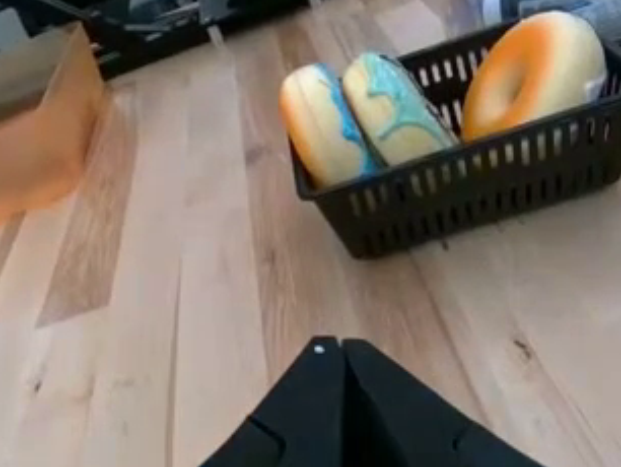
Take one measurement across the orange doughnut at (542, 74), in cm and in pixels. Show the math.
True size ~ 6.6 cm
Opposite edges: (470, 90), (599, 45)
Size in pixels = sqrt((599 - 470)**2 + (90 - 45)**2) = 137 px
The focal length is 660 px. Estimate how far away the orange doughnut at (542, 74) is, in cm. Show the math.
Depth = focal length * true size / size in pixels = 660 * 6.6 / 137 = 31.8 cm
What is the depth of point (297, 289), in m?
0.324
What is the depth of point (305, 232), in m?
0.361
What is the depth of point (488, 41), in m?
0.354
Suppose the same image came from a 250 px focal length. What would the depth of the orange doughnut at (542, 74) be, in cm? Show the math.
Depth = focal length * true size / size in pixels = 250 * 6.6 / 137 = 12.0 cm
